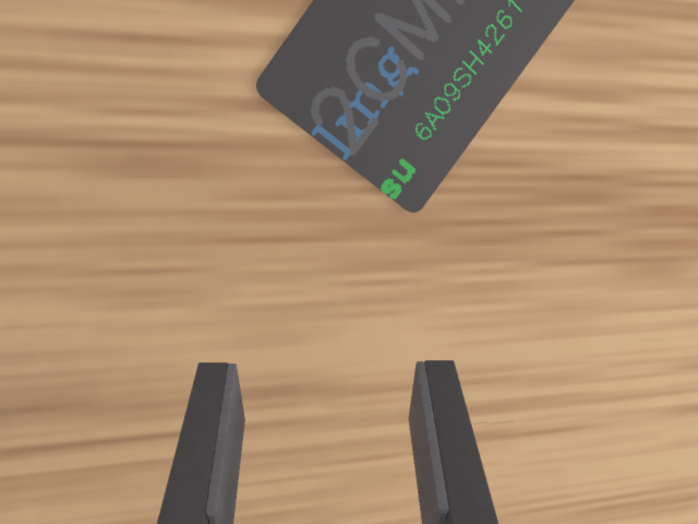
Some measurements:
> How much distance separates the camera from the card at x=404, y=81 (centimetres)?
Somewhere near 15.2cm.
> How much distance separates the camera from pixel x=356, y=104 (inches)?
Somewhere near 5.9in.
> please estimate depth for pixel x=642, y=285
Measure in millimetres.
Looks like 191mm.
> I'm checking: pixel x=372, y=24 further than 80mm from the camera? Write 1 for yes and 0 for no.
1
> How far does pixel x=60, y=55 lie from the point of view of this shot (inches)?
Pixel x=60, y=55 sits about 5.1in away.
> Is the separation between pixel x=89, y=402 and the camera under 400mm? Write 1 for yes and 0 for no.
1
